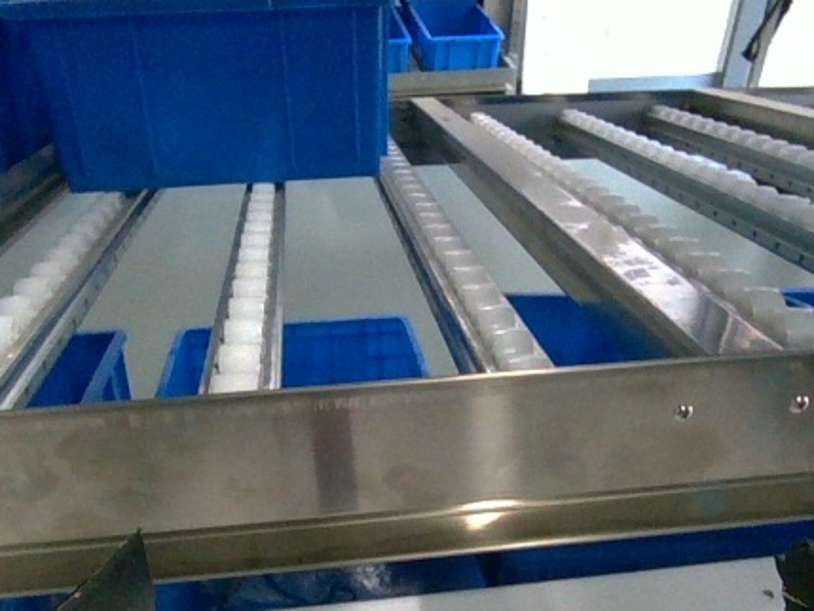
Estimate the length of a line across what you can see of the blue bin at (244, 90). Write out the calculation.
Physical size ≈ 30.9 cm
Edge pixels: (49, 96), (386, 86)
Apparent size = √((386 − 49)² + (96 − 86)²) = 337 px
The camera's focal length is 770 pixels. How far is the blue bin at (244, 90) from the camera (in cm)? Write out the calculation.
Depth = focal length × physical size / apparent size = 770 × 30.9 / 337 = 70.6 cm
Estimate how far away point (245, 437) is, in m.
0.31
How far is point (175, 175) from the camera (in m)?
0.75
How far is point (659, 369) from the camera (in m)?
0.32
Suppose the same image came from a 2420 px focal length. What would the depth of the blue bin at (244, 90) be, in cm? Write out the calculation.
Depth = focal length × physical size / apparent size = 2420 × 30.9 / 337 = 221.9 cm
